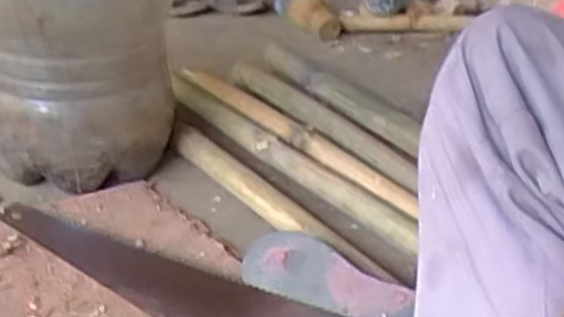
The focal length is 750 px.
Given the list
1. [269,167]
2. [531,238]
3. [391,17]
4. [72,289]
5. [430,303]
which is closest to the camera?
[531,238]

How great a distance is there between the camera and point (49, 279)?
0.76 meters

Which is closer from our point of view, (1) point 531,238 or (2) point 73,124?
(1) point 531,238

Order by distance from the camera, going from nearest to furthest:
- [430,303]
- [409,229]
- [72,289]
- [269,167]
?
1. [430,303]
2. [72,289]
3. [409,229]
4. [269,167]

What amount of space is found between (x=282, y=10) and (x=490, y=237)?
4.105 feet

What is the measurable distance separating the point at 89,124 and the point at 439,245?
0.51 metres

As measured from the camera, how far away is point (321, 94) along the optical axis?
3.928 ft

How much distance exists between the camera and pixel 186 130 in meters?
1.05

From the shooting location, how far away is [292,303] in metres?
0.71

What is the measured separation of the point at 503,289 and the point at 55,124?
591mm

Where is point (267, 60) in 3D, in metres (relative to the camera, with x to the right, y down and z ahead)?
(-0.025, -0.170, 1.350)

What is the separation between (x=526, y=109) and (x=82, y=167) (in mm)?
607

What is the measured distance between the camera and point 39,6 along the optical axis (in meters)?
0.82

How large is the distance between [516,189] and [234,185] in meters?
0.56

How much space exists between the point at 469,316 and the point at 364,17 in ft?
3.82

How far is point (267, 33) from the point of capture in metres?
1.50

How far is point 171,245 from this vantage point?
82.4 cm

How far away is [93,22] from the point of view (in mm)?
837

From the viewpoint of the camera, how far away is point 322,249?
0.76 metres

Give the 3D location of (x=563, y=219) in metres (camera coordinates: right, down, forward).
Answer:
(0.157, 0.034, 0.411)

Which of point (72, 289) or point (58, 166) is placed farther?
point (58, 166)

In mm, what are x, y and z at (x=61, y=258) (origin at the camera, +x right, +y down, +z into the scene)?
(-228, 105, 786)

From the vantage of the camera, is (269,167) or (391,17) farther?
(391,17)
